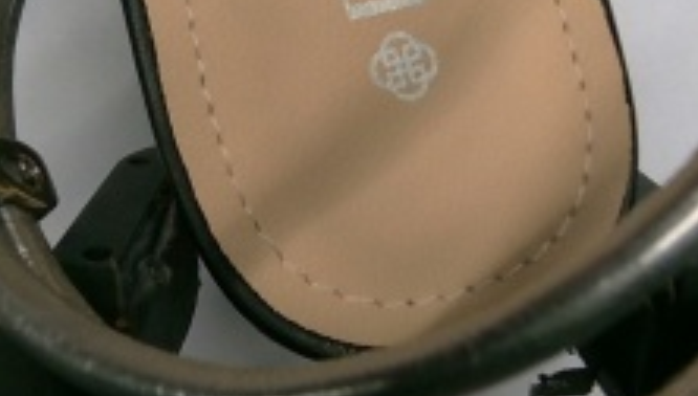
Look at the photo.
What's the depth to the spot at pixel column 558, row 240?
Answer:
72 millimeters.
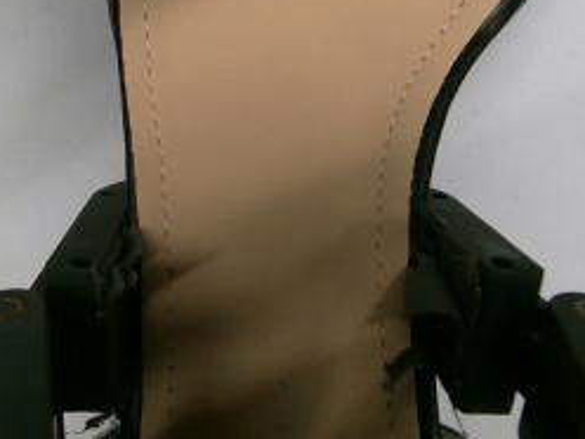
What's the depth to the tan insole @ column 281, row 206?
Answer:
82 millimeters.
